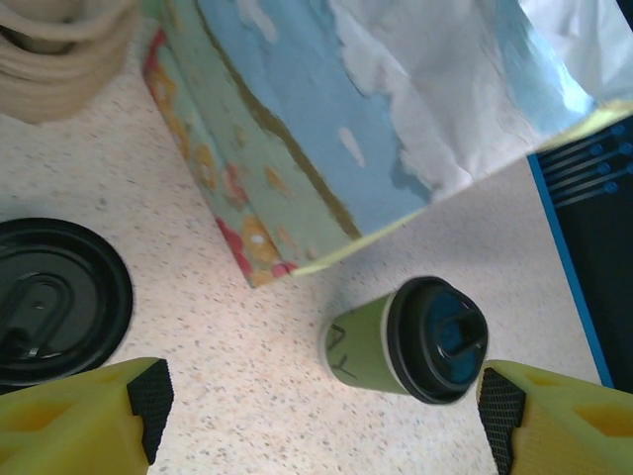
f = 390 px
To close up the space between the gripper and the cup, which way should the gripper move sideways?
Right.
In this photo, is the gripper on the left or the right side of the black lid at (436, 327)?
Left.
